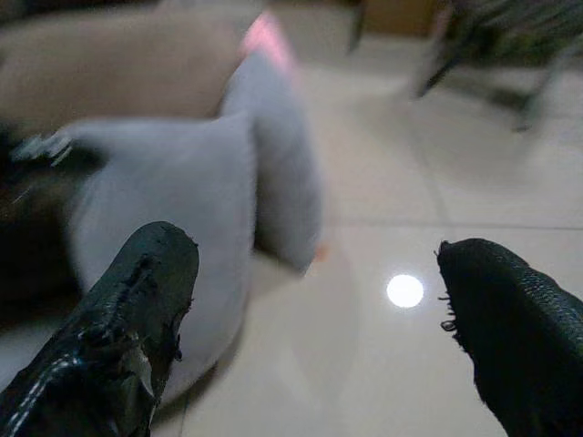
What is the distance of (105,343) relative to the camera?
0.060 meters

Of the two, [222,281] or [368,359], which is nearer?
[222,281]

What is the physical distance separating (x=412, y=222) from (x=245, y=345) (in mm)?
495

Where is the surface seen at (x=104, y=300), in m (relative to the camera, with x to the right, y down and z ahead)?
(-0.033, 0.015, 0.065)

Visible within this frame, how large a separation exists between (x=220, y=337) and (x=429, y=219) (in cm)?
59.8

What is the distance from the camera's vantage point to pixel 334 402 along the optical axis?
2.091 feet

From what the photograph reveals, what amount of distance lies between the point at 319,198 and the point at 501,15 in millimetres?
817

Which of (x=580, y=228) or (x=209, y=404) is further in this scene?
(x=580, y=228)

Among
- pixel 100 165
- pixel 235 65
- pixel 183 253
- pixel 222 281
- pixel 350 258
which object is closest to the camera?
pixel 183 253

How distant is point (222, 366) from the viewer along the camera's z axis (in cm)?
66.8

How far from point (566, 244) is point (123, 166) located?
964mm

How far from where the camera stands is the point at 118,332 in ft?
0.202

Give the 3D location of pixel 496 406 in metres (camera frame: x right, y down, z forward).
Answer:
(0.044, 0.040, 0.079)

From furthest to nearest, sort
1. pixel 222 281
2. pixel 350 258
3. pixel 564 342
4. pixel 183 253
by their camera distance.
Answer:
pixel 350 258, pixel 222 281, pixel 183 253, pixel 564 342

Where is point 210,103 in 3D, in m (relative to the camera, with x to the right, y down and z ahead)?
(-0.130, -0.186, 0.609)

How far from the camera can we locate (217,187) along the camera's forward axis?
0.464 meters

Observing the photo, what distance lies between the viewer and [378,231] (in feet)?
2.926

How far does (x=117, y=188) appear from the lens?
0.408m

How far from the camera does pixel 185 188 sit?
442mm

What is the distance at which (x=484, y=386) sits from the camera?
3.17 inches

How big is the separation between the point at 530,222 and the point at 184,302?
3.388ft

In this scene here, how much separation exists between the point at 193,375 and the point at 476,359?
0.577 metres

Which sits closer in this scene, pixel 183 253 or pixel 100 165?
pixel 183 253
